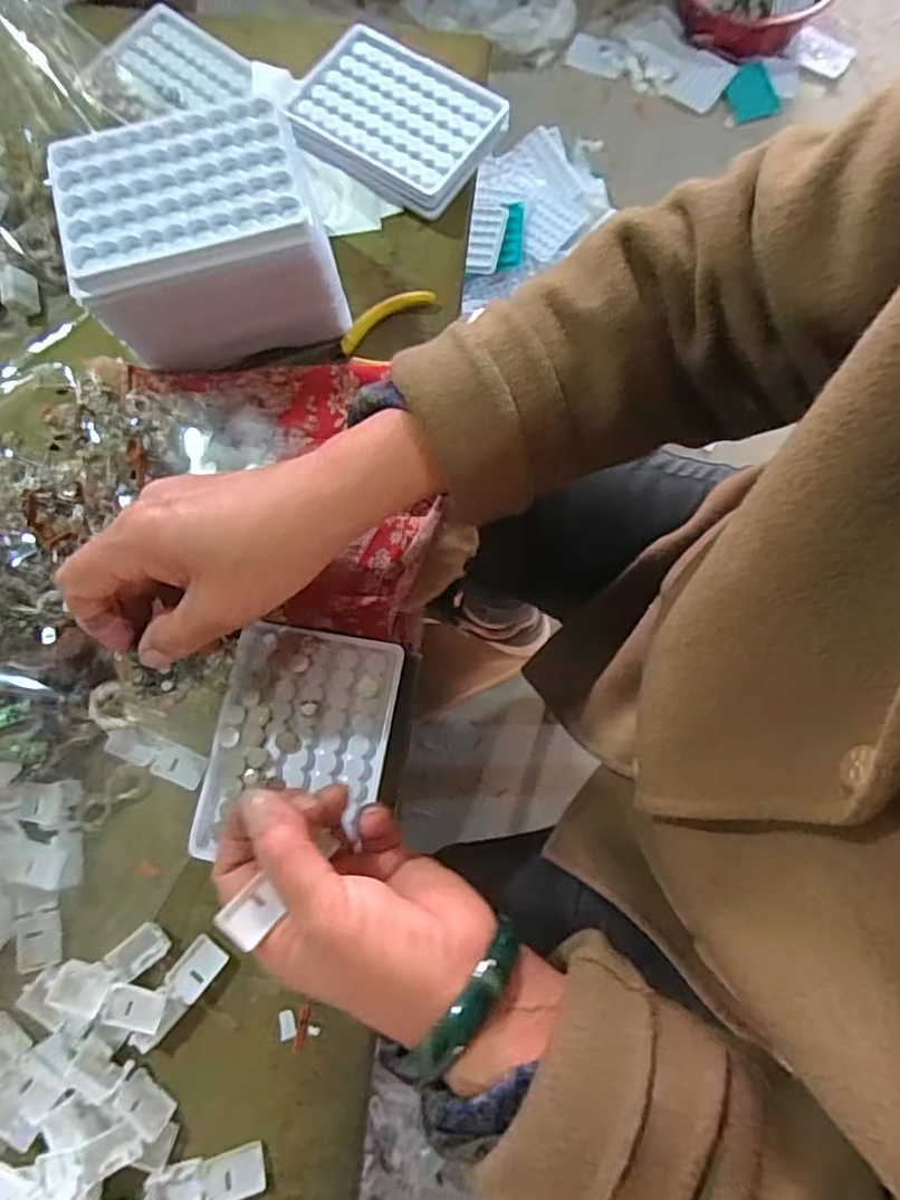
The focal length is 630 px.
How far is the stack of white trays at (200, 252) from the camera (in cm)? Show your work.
Endpoints: (67, 281), (319, 219)
Real size ≈ 15.1 cm
Apparent size = √((319 - 67)² + (281 - 219)²) = 260 px
Distance = focal length × real size / apparent size = 630 × 15.1 / 260 = 36.6 cm
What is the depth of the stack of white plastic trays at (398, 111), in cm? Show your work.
Endpoints: (312, 67), (477, 169)
Real size ≈ 13.2 cm
Apparent size = √((477 - 312)² + (169 - 67)²) = 194 px
Distance = focal length × real size / apparent size = 630 × 13.2 / 194 = 42.9 cm
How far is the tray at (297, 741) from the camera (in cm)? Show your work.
Endpoints: (258, 623), (211, 863)
Real size ≈ 13.4 cm
Apparent size = √((258 - 211)² + (863 - 623)²) = 245 px
Distance = focal length × real size / apparent size = 630 × 13.4 / 245 = 34.5 cm
